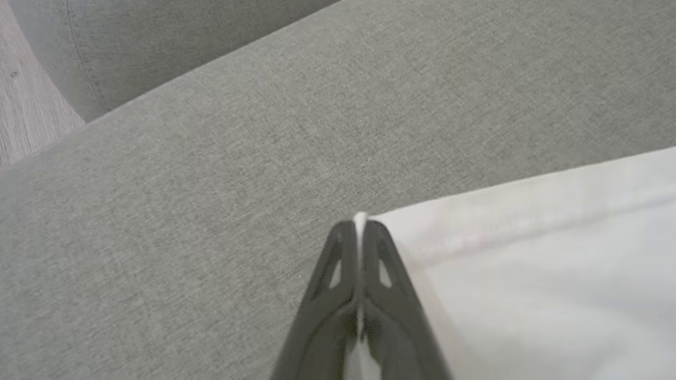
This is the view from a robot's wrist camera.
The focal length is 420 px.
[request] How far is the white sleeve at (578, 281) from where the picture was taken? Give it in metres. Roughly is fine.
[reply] 0.12 metres
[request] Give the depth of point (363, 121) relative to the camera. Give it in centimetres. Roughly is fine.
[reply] 16 centimetres
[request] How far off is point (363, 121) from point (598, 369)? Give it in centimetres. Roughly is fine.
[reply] 11 centimetres
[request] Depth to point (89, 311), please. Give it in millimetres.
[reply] 142 millimetres
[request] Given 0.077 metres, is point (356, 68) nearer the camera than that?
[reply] no
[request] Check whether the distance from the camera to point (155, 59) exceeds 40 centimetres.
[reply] no
